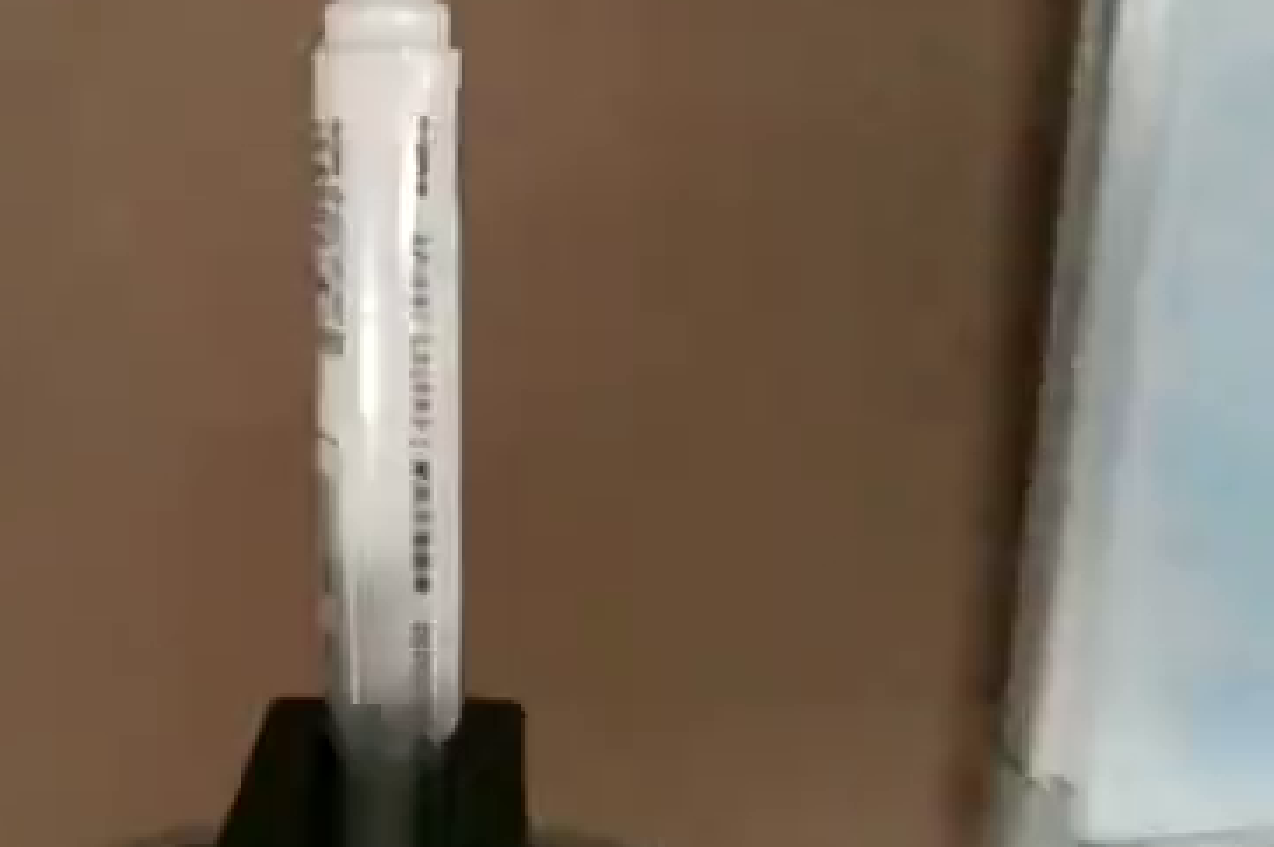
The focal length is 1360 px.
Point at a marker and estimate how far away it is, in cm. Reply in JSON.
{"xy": [383, 57], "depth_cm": 12.2}
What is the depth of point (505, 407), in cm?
32.0
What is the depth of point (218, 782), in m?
0.353
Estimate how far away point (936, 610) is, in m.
0.348
